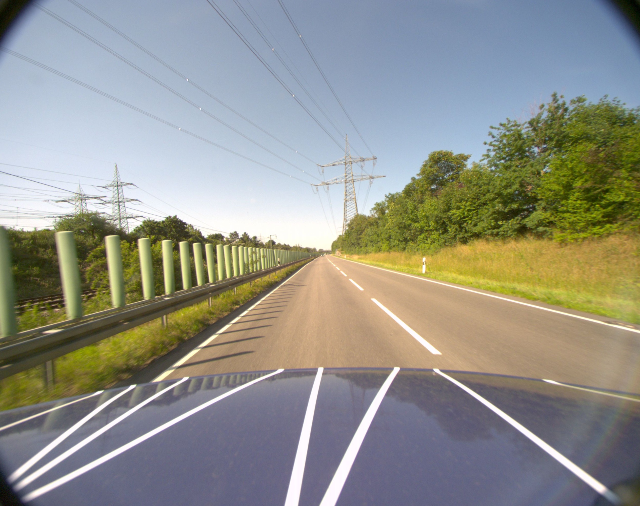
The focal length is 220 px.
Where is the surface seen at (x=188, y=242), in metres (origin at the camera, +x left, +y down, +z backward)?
(38.77, -3.69, -65.69)

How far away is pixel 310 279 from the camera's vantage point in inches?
575

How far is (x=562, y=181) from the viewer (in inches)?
370

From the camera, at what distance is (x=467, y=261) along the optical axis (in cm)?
1490

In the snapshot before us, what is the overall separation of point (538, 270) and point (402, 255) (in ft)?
59.1

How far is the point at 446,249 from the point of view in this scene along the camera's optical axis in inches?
757

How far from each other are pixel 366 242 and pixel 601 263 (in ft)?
145

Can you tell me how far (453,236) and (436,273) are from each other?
494 cm

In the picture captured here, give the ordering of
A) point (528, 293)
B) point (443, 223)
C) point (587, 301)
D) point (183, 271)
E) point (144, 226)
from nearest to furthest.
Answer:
point (183, 271) → point (587, 301) → point (528, 293) → point (443, 223) → point (144, 226)

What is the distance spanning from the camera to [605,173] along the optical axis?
816cm

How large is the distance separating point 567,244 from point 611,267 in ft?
8.95

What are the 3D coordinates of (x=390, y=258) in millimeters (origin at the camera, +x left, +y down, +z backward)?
(-8945, 404, -29095)

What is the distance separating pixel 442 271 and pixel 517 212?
5784 millimetres

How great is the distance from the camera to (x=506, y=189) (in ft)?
42.3

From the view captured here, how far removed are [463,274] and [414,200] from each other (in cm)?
1307

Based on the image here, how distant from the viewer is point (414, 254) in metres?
23.9

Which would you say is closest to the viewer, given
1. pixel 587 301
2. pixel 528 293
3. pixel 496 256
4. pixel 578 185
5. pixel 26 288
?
pixel 587 301

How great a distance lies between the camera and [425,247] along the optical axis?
22.1 meters

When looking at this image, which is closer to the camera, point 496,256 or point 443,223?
point 496,256

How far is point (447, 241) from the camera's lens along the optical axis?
20.3m

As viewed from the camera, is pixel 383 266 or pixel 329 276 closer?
pixel 329 276

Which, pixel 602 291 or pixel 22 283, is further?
pixel 22 283

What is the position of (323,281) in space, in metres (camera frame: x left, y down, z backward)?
(-0.12, 1.54, -13.50)
